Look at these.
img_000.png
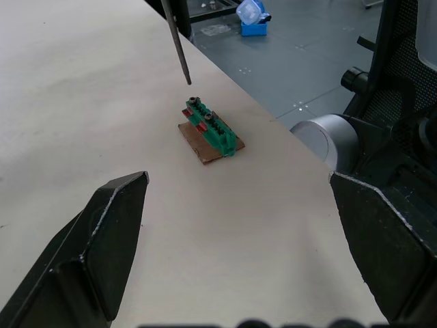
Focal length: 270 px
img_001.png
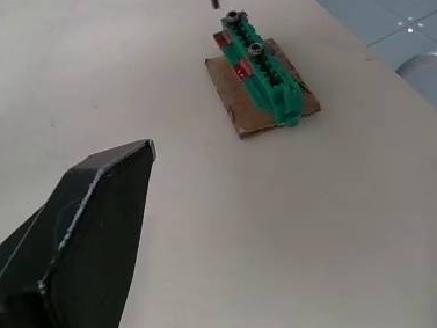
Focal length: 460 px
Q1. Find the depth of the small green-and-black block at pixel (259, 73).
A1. Roughly 14.7 centimetres

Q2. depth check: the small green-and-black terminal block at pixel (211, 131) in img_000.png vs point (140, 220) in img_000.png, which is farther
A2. The small green-and-black terminal block at pixel (211, 131) in img_000.png

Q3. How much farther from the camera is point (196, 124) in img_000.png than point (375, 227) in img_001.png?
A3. 5.4 centimetres

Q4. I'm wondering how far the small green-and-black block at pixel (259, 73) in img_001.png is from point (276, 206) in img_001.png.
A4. Roughly 4.4 centimetres

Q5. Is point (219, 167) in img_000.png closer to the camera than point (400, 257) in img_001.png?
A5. No

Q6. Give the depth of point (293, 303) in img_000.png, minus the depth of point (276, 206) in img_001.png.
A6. -2.6 centimetres

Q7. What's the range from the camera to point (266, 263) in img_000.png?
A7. Roughly 11.9 centimetres

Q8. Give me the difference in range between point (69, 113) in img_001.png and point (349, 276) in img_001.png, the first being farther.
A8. Roughly 5.4 centimetres

